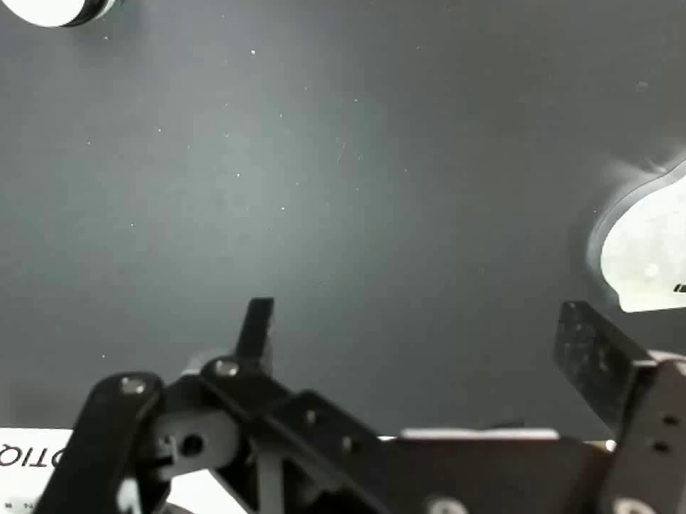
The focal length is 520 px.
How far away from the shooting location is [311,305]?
605mm

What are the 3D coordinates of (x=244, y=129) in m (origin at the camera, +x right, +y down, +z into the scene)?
(-0.093, -0.119, 0.486)

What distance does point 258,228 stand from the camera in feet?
1.780

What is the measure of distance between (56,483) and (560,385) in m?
0.753

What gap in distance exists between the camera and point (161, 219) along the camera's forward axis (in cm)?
52.3

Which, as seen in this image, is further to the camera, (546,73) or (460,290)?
(460,290)

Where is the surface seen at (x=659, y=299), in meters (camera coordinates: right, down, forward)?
(0.378, 0.051, 0.645)

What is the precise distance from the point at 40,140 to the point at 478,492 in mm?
505

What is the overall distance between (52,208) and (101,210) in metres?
0.045

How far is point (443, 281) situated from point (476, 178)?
5.11 inches

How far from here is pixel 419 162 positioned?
52.8 centimetres

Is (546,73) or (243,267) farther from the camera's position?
(243,267)

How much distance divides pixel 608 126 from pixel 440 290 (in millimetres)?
242

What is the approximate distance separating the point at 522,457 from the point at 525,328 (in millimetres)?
612

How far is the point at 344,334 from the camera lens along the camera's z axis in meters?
0.634

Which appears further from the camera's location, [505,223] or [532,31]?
[505,223]

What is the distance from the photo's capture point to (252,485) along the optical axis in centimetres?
10.5

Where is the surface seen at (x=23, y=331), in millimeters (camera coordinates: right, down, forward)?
(-356, 83, 570)

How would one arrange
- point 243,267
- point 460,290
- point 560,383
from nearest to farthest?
point 243,267 < point 460,290 < point 560,383

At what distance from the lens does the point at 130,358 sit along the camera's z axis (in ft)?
2.006

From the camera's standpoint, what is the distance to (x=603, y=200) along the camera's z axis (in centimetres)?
58.0

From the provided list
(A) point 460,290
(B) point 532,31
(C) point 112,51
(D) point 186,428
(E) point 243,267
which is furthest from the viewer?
(A) point 460,290

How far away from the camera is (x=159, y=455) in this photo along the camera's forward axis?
10.9cm
